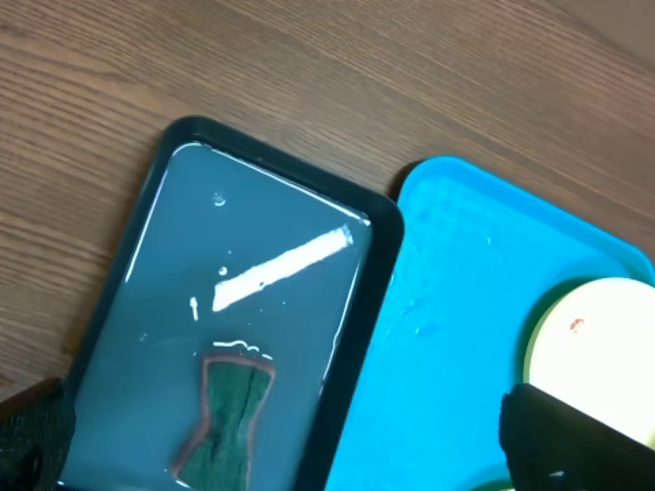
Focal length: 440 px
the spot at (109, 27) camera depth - 30.4 centimeters.
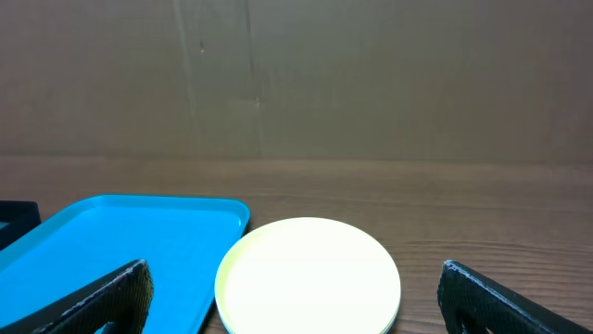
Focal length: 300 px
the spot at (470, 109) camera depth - 55.6 centimeters.
